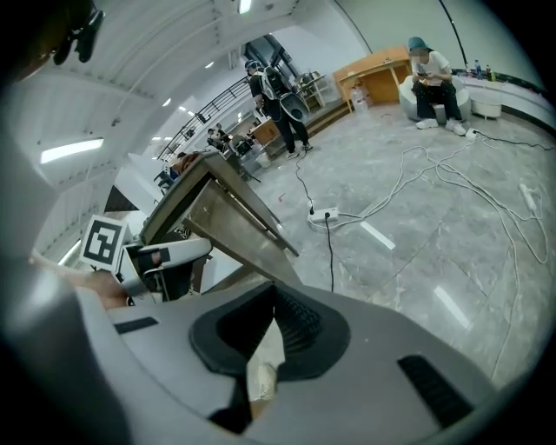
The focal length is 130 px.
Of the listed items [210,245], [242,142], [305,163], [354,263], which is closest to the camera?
[210,245]

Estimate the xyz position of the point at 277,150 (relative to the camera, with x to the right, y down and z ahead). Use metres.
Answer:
(0.025, -1.502, 2.760)

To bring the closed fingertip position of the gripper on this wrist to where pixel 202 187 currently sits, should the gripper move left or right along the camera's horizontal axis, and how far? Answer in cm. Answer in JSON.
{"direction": "left", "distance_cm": 29.2}

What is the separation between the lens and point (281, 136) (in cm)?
256.8

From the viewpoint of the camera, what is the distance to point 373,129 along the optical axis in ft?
4.239

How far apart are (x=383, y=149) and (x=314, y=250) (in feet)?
3.912

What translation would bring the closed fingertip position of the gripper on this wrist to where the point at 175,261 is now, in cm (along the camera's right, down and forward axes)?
(-13.2, 0.7, 4.5)

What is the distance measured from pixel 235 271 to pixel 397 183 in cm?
123.2

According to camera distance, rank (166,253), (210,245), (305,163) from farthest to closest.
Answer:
(305,163) > (210,245) > (166,253)

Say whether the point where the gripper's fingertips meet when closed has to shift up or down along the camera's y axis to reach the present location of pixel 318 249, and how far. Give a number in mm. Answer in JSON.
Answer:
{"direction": "down", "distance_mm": 142}

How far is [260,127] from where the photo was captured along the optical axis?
2.341m

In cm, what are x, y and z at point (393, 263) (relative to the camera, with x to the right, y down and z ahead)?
(54.4, 21.5, 47.6)

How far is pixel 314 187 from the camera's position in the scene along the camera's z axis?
1.238 m

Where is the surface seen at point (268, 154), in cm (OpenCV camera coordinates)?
(-19.0, -142.6, 278.0)

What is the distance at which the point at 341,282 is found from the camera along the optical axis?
0.576 m

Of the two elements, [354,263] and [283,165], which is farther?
[283,165]

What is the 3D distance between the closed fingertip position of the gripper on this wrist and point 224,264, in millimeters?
908

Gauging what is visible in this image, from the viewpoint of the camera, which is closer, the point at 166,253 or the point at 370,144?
the point at 166,253

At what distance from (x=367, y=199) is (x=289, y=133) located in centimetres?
169.8

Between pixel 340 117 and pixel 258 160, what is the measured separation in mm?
2049

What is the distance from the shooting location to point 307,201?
1.155m

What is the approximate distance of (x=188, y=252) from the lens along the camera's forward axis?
6.57 inches

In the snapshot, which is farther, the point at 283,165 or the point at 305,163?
the point at 283,165

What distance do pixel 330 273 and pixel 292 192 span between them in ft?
3.157

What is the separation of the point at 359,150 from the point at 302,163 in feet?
2.519

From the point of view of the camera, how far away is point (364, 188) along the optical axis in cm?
86.1

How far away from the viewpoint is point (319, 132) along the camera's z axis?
7.711 ft
